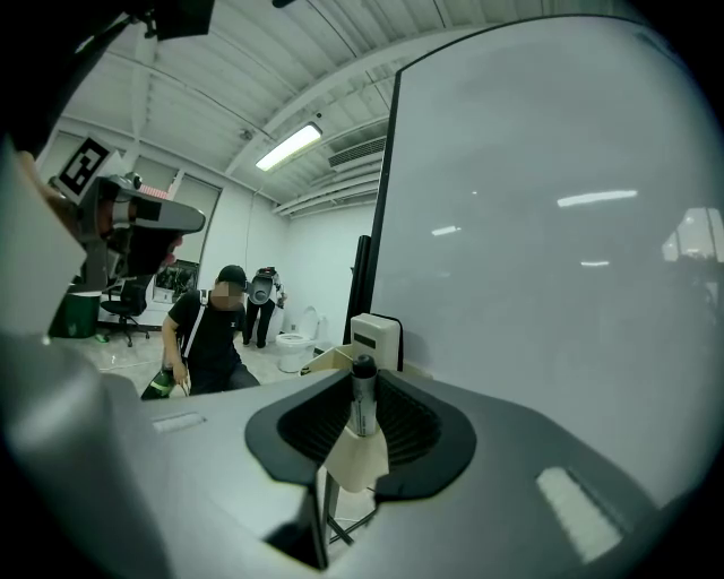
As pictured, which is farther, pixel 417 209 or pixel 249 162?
pixel 249 162

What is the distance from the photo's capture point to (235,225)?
3012 mm

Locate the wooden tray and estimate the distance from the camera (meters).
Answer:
(325, 360), 0.209 meters

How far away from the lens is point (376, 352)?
171mm

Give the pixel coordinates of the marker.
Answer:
(362, 394)

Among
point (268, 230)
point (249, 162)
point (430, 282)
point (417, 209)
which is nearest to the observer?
point (430, 282)

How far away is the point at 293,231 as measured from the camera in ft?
12.67

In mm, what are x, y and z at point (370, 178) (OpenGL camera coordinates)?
(85, 1437, -2034)

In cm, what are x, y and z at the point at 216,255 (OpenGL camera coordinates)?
(-296.5, 63.6, -277.7)

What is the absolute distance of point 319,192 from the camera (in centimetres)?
262.3

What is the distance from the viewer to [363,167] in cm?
200.1

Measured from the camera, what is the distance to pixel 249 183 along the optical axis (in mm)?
2871

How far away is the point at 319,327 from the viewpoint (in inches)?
88.69

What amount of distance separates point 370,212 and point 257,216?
104.31 inches

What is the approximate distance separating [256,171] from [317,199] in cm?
132.7

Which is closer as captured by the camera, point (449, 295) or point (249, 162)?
point (449, 295)

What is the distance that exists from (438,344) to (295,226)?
4.30 m

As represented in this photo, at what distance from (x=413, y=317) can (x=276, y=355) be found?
2783mm

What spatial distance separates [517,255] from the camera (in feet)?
0.43
